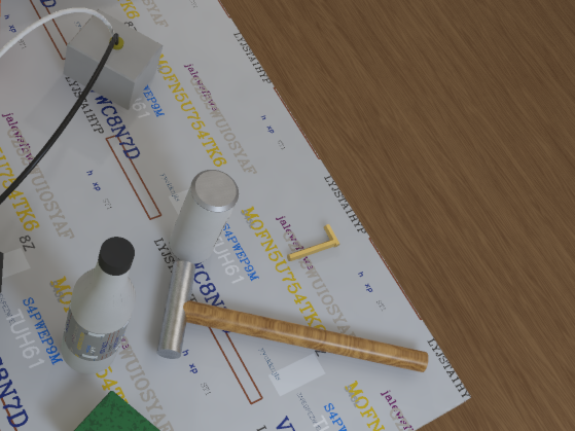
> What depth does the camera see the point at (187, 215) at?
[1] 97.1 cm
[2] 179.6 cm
1
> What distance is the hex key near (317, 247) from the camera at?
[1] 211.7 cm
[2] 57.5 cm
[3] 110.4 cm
3
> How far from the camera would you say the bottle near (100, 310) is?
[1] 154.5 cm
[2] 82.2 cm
2
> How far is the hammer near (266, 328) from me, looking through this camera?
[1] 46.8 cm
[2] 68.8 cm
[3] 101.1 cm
3
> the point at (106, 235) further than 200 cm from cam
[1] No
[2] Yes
1
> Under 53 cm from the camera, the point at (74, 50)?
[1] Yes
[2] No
2
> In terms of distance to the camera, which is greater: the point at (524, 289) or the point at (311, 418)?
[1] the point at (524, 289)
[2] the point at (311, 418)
1
